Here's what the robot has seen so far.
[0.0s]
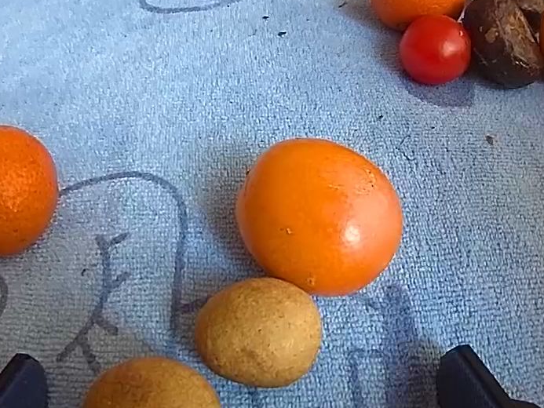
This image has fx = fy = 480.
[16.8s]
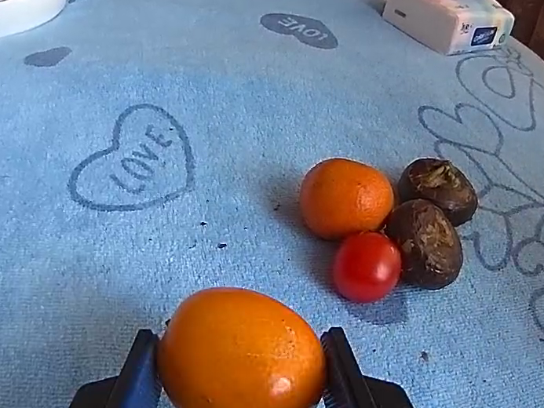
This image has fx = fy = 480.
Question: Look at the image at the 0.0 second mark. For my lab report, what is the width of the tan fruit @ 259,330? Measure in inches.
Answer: About 1.1 inches across.

